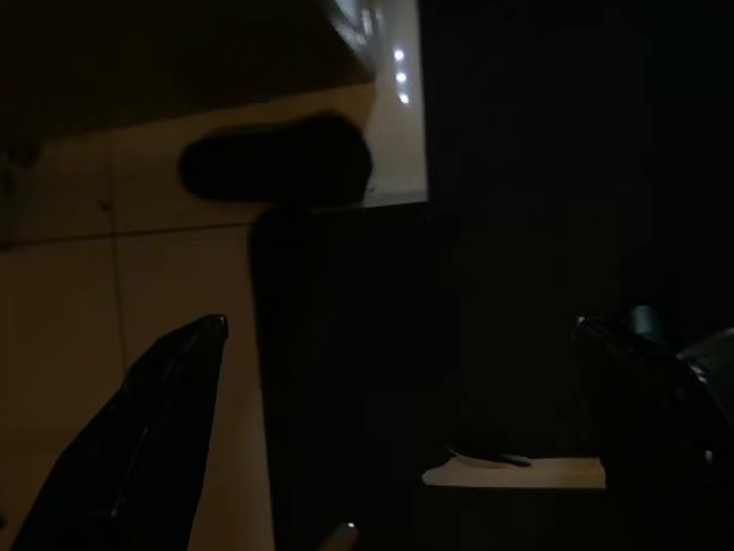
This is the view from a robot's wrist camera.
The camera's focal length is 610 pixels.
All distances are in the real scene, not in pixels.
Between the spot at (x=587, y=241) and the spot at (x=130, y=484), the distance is 22.3 in.
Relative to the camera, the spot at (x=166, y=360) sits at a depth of 3.4 in.
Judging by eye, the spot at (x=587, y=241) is 22.9 in from the camera.
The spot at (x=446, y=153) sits 23.9 in from the camera.
